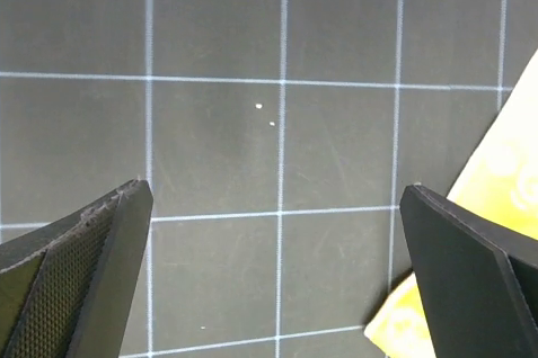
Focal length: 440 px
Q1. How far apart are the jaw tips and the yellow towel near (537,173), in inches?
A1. 14.7

